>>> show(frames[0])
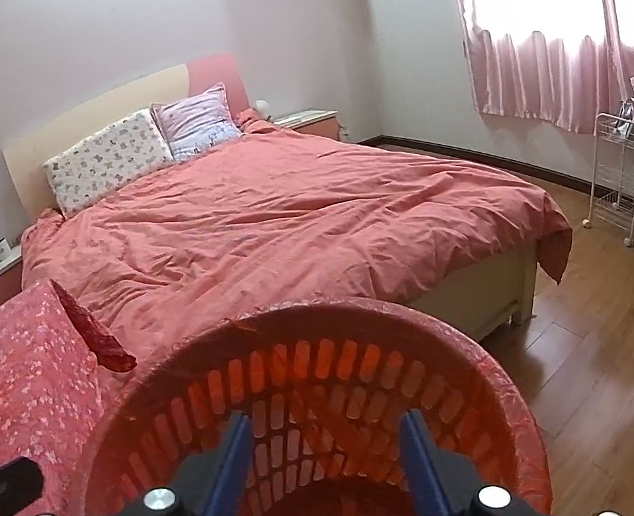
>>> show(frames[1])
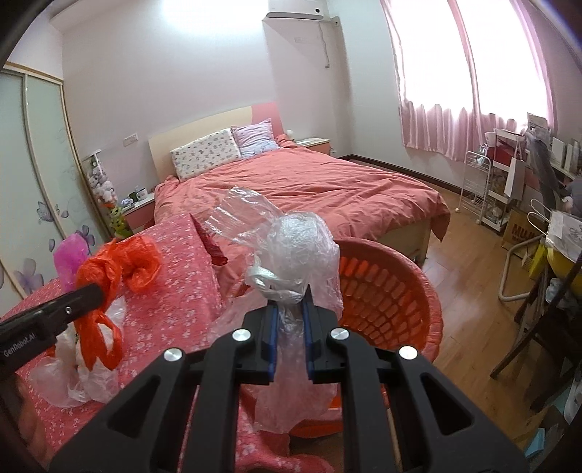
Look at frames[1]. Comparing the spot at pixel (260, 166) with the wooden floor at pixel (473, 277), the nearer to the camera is the wooden floor at pixel (473, 277).
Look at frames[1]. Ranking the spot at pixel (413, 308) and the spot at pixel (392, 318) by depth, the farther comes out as the spot at pixel (392, 318).
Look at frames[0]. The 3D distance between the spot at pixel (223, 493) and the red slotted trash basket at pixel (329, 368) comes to 245 mm.
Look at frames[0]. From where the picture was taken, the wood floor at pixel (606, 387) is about 910 mm away.
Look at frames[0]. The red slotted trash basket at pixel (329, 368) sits 319 mm from the camera.
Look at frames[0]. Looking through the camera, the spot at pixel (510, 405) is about 186 mm away.
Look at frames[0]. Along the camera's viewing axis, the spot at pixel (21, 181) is 1819 mm out.
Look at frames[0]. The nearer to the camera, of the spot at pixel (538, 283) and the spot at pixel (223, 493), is the spot at pixel (223, 493).
